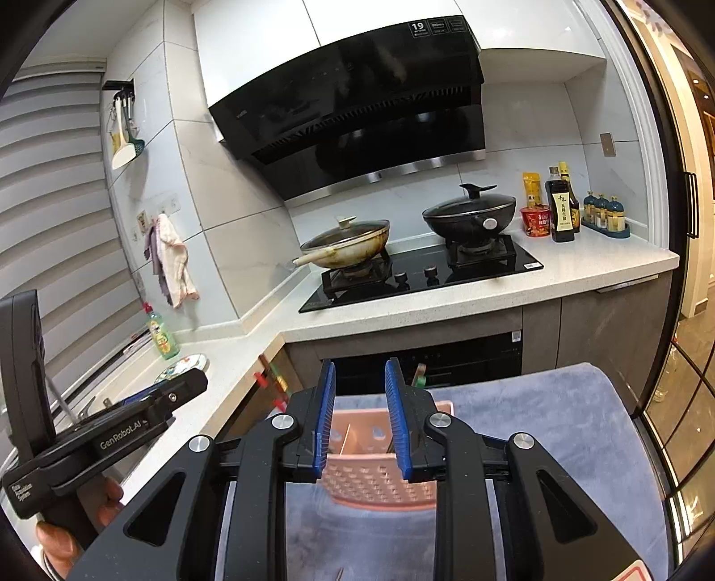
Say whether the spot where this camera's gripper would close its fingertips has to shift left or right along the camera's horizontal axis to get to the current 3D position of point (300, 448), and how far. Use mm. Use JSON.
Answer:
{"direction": "left", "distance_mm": 18}

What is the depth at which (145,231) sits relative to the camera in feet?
2.51

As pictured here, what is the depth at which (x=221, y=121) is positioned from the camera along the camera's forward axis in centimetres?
73.1

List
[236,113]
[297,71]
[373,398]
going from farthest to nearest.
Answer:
[236,113] → [297,71] → [373,398]

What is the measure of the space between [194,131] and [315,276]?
803mm

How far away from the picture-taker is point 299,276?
122.3cm

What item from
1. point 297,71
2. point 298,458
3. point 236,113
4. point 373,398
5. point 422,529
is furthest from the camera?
point 236,113

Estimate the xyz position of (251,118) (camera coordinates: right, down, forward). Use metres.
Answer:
(-0.364, -0.615, 0.734)

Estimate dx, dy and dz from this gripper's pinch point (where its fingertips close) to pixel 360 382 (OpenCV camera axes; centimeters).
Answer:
(0.2, 21.5, 69.5)

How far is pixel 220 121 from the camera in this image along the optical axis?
0.73 meters

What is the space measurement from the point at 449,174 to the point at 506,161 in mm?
263

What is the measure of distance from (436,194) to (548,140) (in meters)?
0.61

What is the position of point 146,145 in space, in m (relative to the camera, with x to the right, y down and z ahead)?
(-0.727, -0.531, 0.619)

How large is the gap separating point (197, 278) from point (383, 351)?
0.63 m

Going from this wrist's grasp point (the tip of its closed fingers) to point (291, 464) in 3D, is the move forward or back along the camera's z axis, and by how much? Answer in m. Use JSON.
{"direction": "back", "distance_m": 0.064}

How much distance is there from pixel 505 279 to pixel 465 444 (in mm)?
709

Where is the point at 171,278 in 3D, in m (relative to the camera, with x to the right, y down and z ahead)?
(-0.599, -0.070, 0.736)

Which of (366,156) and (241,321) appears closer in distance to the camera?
(241,321)

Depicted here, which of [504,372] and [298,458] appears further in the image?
[504,372]

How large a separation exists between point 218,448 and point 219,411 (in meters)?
0.54

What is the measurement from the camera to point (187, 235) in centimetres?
73.2

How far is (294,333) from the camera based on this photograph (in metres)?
0.78

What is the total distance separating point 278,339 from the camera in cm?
77.2

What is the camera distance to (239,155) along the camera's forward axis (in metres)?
0.85

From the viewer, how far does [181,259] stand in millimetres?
758

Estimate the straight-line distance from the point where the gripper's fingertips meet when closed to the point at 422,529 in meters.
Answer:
0.28

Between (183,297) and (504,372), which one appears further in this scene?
(183,297)
